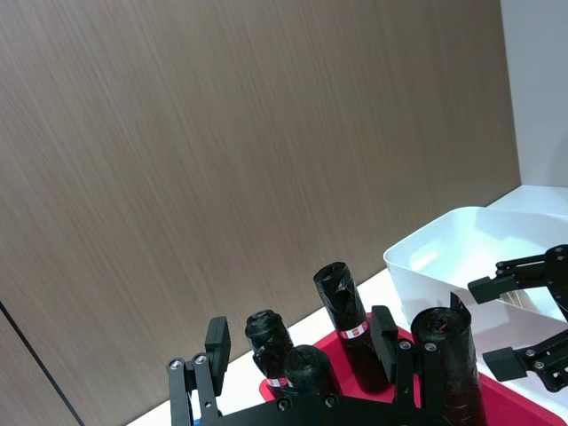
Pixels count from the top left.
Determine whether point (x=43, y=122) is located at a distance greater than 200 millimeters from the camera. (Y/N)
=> Y.
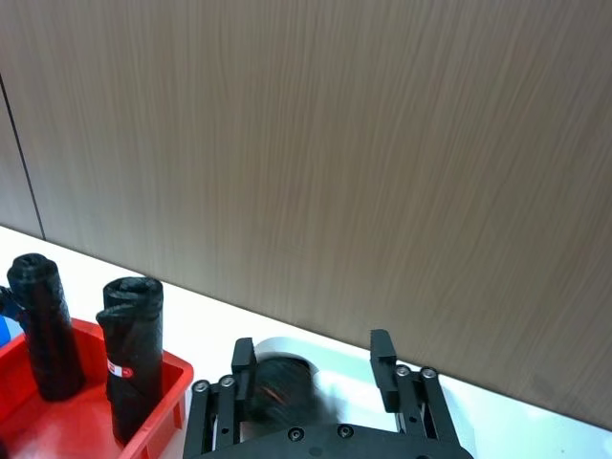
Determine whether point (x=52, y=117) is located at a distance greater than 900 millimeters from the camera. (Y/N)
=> N.
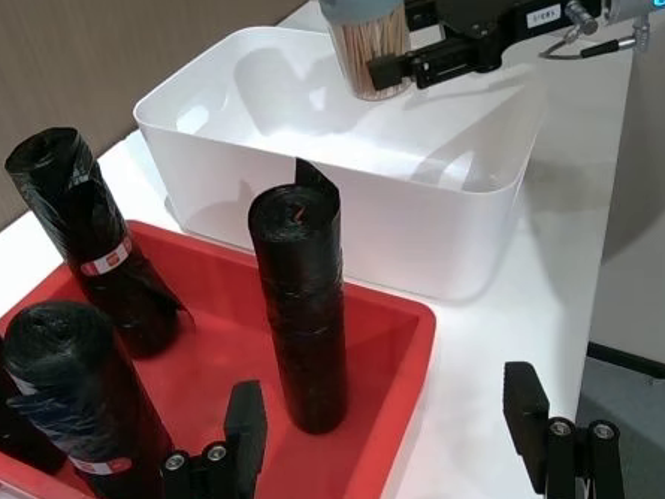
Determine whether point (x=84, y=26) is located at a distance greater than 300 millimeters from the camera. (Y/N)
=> Y.
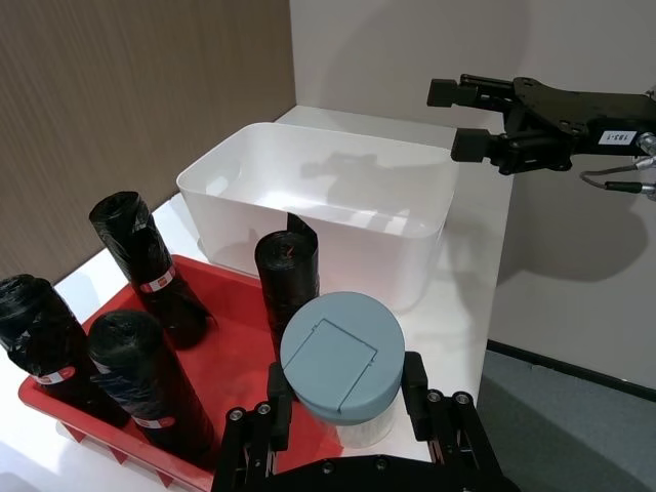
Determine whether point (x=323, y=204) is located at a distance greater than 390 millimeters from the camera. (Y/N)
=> Y.
